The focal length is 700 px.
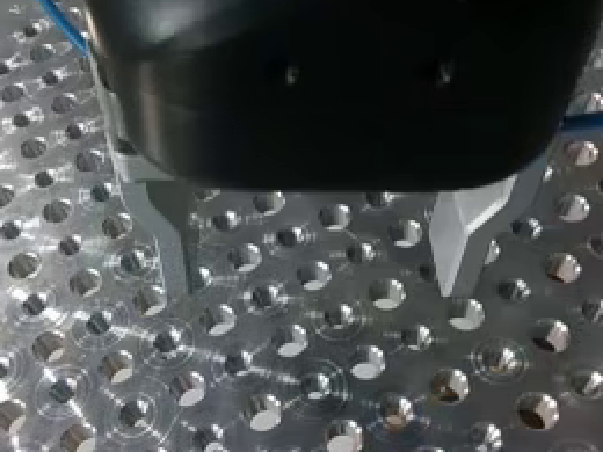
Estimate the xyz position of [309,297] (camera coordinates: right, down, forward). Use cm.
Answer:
(0.2, 1.9, 18.6)

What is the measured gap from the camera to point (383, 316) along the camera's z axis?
0.595 feet

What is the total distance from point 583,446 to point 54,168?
0.17 metres

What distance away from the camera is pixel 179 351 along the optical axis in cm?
18.0

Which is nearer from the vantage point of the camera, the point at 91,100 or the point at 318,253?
the point at 318,253

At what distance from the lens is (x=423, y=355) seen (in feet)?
0.57

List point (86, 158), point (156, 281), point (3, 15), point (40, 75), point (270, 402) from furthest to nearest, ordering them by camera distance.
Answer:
point (3, 15)
point (40, 75)
point (86, 158)
point (156, 281)
point (270, 402)

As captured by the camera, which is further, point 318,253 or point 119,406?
point 318,253

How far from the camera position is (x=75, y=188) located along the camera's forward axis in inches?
8.38

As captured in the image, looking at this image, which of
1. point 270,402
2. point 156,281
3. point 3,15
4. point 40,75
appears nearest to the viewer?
point 270,402

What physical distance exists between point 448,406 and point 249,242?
0.227 feet

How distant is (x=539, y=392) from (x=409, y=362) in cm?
3.0

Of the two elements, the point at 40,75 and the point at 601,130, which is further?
the point at 40,75

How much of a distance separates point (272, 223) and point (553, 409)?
8.7 centimetres

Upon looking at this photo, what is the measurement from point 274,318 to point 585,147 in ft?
0.34

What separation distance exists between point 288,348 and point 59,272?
0.230 ft

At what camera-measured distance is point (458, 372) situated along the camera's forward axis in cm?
17.2

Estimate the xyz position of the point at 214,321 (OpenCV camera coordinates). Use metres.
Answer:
(-0.023, 0.025, 0.184)

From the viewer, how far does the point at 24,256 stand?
20.0 cm

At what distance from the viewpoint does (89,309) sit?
7.42 inches

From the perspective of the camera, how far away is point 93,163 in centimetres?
21.9

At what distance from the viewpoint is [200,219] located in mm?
203

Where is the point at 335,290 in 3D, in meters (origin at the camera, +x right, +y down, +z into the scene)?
(0.009, 0.017, 0.187)
